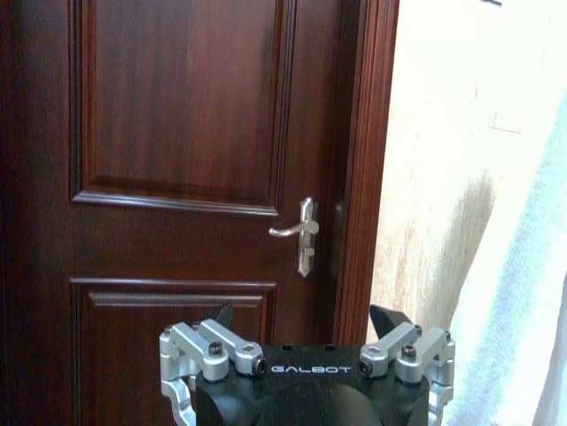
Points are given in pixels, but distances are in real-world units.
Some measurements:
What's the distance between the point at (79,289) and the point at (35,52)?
I'd say 13.8 inches.
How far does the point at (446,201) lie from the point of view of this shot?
It's about 26.4 inches away.
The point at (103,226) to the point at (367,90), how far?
About 23.0 inches.
